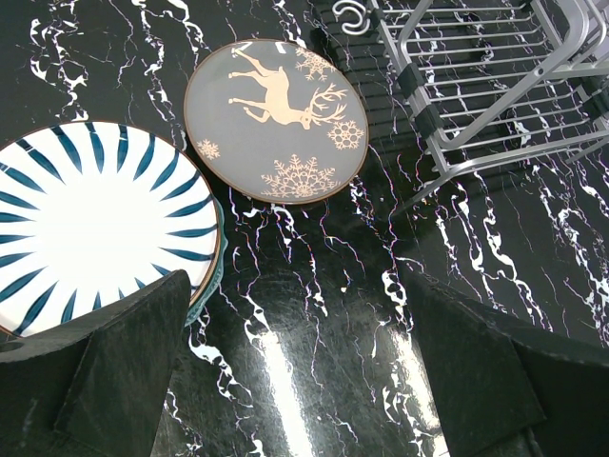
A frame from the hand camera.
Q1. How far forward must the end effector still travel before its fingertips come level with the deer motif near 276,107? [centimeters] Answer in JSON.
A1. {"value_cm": 31.5}

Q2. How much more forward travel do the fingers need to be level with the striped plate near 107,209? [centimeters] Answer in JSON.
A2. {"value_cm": 14.6}

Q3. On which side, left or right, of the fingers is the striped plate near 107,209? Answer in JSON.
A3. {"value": "left"}

